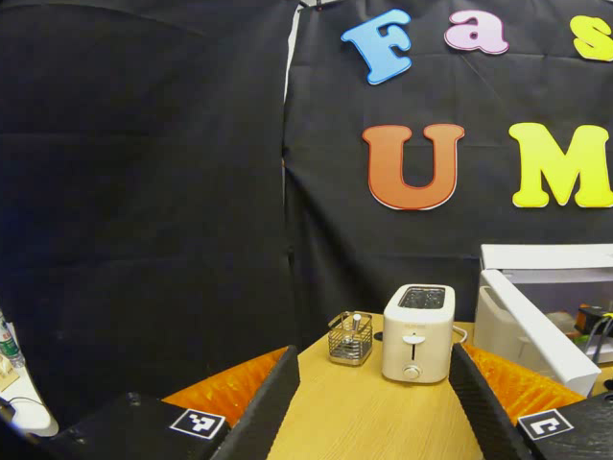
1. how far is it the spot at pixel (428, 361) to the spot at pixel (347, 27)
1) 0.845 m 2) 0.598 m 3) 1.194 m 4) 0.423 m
3
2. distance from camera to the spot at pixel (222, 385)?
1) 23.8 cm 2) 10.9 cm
2
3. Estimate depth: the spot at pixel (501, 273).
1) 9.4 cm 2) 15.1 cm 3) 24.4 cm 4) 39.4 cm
4
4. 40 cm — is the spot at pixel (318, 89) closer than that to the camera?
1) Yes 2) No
2
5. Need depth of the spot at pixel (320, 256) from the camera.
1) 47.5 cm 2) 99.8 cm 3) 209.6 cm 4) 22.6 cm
2
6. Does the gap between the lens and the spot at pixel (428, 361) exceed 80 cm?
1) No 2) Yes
1
